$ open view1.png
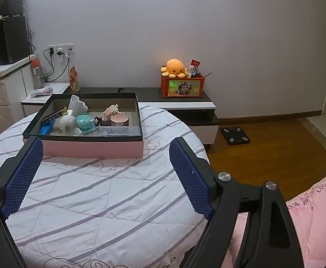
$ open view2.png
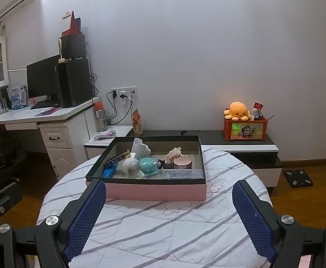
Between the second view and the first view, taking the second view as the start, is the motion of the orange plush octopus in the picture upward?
yes
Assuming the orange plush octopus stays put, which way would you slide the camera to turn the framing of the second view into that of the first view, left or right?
right
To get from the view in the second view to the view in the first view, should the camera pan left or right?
right
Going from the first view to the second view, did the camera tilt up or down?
up
